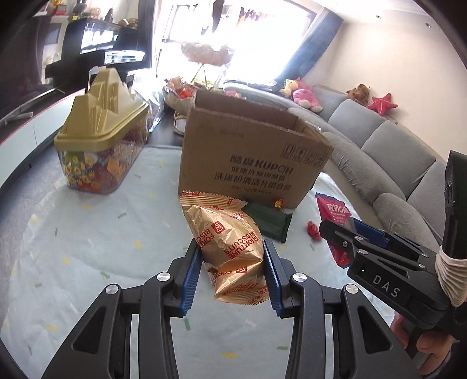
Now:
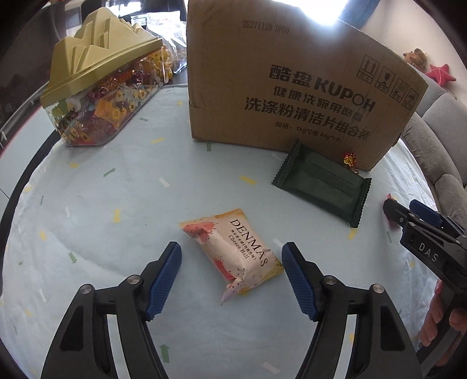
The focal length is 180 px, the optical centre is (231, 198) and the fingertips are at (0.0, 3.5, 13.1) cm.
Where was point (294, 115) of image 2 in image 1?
[242, 181]
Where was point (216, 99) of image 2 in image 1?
[197, 173]
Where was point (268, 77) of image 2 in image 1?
[229, 161]
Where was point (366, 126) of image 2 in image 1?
[288, 182]
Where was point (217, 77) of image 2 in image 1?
[200, 161]
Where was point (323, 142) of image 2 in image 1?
[260, 195]
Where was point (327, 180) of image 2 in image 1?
[264, 218]
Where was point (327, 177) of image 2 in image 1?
[264, 217]
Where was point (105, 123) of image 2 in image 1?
[110, 176]
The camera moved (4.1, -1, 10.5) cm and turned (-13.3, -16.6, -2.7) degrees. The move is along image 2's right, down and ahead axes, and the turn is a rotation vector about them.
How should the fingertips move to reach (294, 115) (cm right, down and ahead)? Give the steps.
Same point in image 1: (242, 181)
Lens distortion: too large to triangulate
Depth by eye: about 14.0 cm
Right of the camera: about 5.6 cm
Down from the camera: about -7.4 cm
Offset = (right, down, depth) - fingertips = (5.6, -7.4, 14.0) - (0.0, 3.5, 13.1) = (5.6, -10.9, 0.9) cm
Would the fingertips close on that exact spot? no
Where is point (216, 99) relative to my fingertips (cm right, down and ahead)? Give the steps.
Same point in image 1: (197, 173)
Lens distortion: large, but it mostly cancels out here
Without the rotation = (197, 173) rotated by (13.3, 16.6, 2.7) degrees = (252, 128)
Parallax in x = 252 - 216 = 36 px
Pixels from centre = 252 - 231 = 21 px
Depth = (focal length * move right - pixels from centre * move ahead) / parallax = (180 * 4.1 - 21 * 10.5) / 36 = (738 - 220.5) / 36 = 517.5 / 36 = 14.4 cm
Right of the camera: about -1.4 cm
Down from the camera: about -8.9 cm
Offset = (right, down, depth) - fingertips = (-1.4, -8.9, 14.4) - (0.0, 3.5, 13.1) = (-1.4, -12.4, 1.3) cm
Would the fingertips close on that exact spot? no
